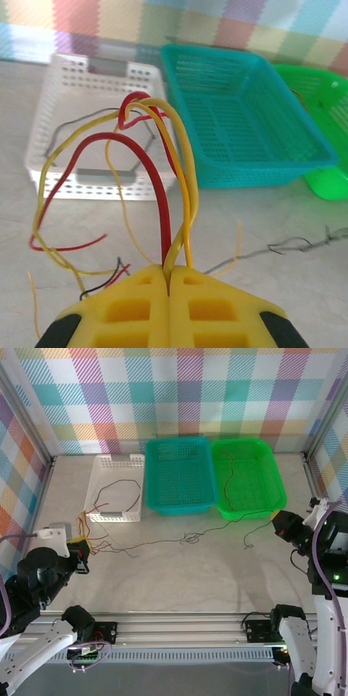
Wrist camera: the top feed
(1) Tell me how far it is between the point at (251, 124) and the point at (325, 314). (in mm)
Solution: 407 mm.
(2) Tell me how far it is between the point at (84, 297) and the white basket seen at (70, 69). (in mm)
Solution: 421 mm.
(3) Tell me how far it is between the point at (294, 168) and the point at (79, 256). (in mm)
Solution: 345 mm.
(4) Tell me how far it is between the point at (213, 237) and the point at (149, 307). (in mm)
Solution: 398 mm.
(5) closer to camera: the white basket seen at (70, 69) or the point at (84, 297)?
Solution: The point at (84, 297).
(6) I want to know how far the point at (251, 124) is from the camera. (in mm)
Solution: 665 mm.
